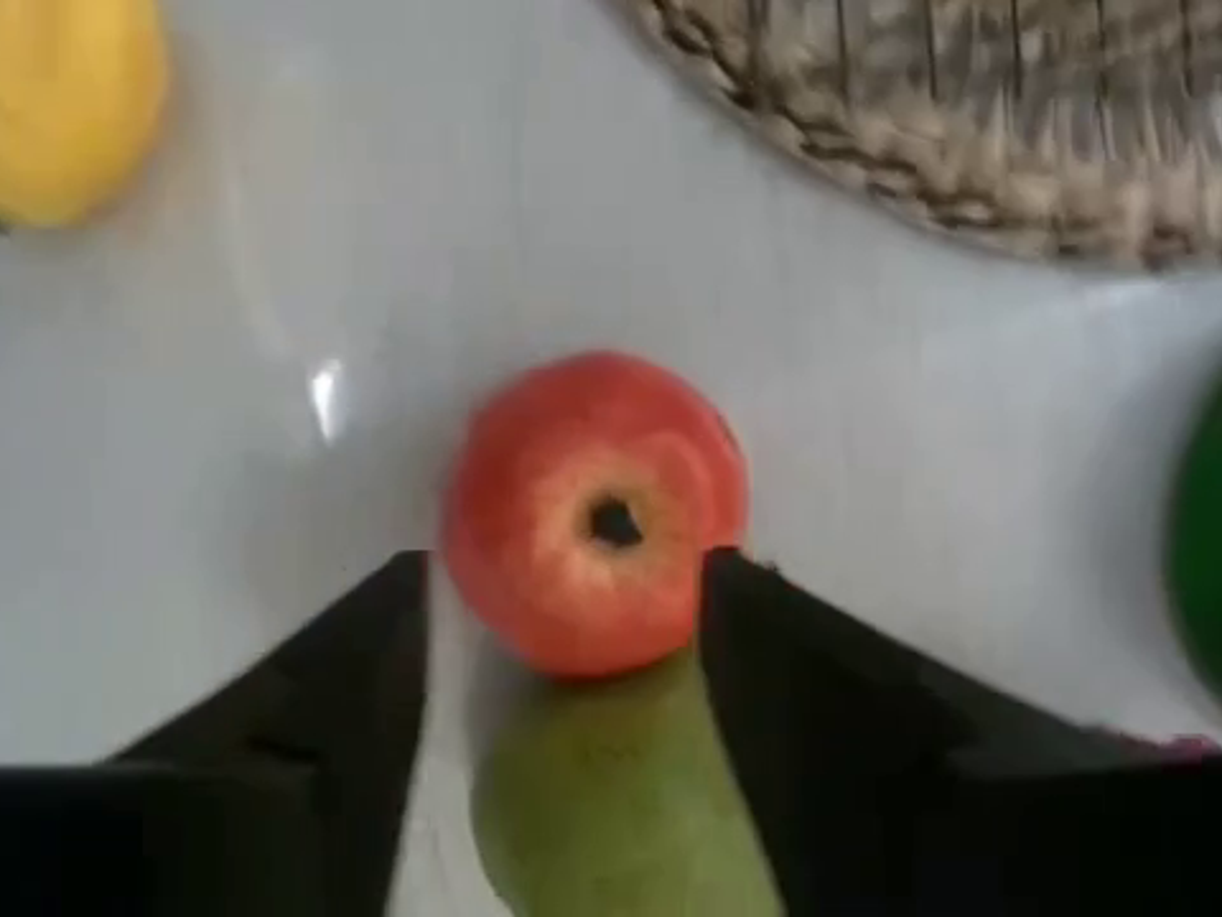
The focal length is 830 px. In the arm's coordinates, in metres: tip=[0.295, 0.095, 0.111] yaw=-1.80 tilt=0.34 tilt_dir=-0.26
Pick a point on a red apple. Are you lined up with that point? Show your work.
Red apple: at (594, 510)
Where the gripper would land: (546, 530)
Error right in the picture ≈ 0.011 m
Error up in the picture ≈ 0.004 m
Picture right, in the arm's axes = (cos(yaw), sin(yaw)) = (cos(-1.80), sin(-1.80)) = (-0.227, -0.974)
Picture up, in the arm's axes = (-sin(yaw), cos(yaw)) = (0.974, -0.227)
Move = error right × picture right + error up × picture up = 0.011 × (-0.227, -0.974) + 0.004 × (0.974, -0.227) = (0.001, -0.012) m
Target = tip + move = (0.295, 0.095) + (0.001, -0.012) = (0.296, 0.083) m
Distance to move = √(0.001² + (-0.012)²) = 0.012 m
Lined up (within 0.02 m)? 0.012 < 0.02, so yes
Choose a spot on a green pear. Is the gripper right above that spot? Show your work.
Green pear: at (602, 803)
Where the gripper would land: (546, 530)
Error right in the picture ≈ 0.010 m
Error up in the picture ≈ -0.053 m
Picture right, in the arm's axes = (cos(yaw), sin(yaw)) = (cos(-1.80), sin(-1.80)) = (-0.227, -0.974)
Picture up, in the arm's axes = (-sin(yaw), cos(yaw)) = (0.974, -0.227)
Move = error right × picture right + error up × picture up = 0.010 × (-0.227, -0.974) + (-0.053) × (0.974, -0.227) = (-0.054, 0.002) m
Target = tip + move = (0.295, 0.095) + (-0.054, 0.002) = (0.241, 0.097) m
Distance to move = √((-0.054)² + 0.002²) = 0.054 m
Lined up (within 0.02 m)? 0.054 ≥ 0.02, so no
